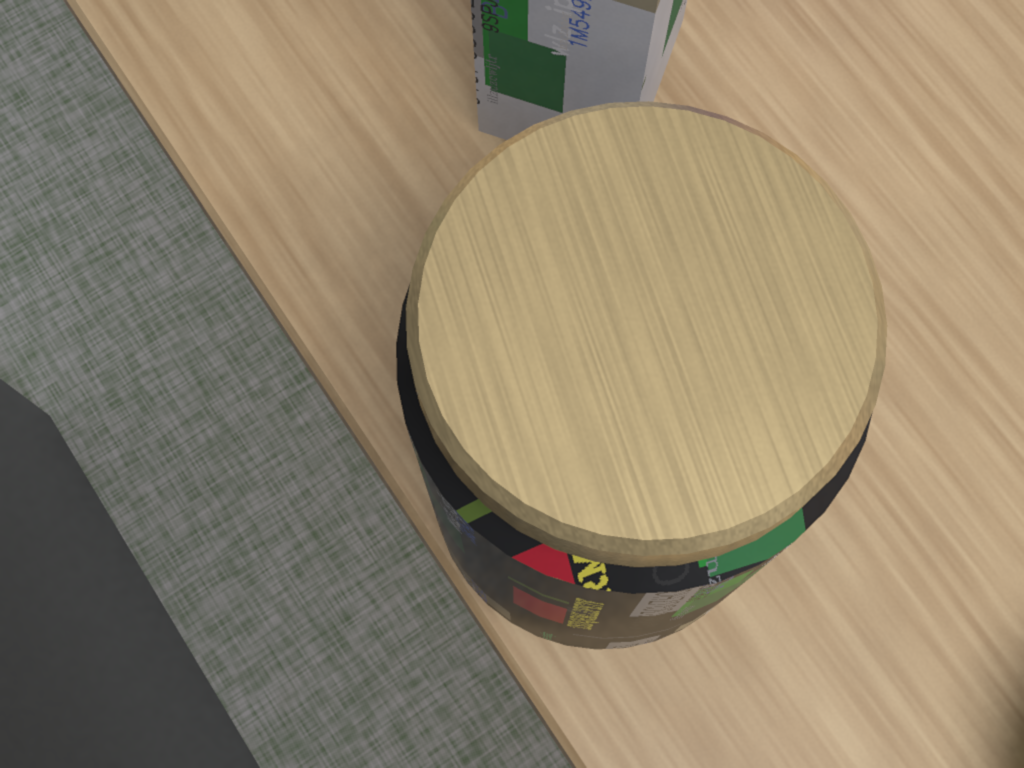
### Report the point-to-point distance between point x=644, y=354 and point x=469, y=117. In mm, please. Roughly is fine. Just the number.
170

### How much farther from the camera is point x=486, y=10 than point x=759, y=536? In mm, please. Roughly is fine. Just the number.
92

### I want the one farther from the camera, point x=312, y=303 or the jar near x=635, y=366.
point x=312, y=303

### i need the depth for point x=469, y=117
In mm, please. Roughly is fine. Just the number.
349

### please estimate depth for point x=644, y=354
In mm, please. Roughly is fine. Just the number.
196

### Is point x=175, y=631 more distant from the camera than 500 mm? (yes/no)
Yes.

